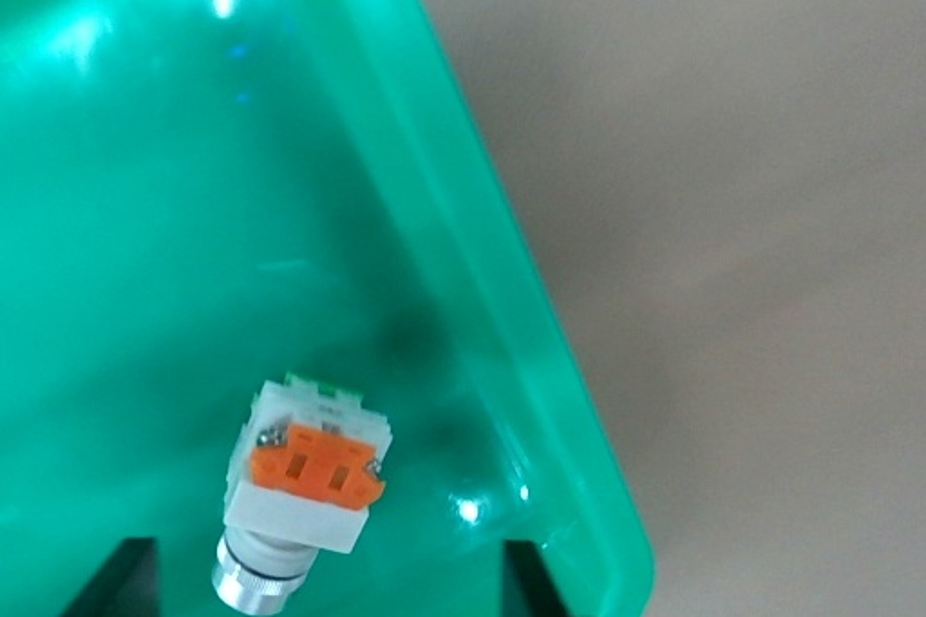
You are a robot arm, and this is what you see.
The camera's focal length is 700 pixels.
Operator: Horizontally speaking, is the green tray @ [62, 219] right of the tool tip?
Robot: No.
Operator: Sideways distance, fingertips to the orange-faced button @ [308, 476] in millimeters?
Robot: left by 6
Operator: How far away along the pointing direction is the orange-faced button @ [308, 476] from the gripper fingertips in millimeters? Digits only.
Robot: 15
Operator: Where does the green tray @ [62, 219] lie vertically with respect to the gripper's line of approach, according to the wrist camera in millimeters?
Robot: up by 81
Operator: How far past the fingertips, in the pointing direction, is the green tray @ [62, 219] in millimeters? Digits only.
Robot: 18
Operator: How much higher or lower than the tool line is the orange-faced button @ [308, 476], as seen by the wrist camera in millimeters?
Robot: up by 17
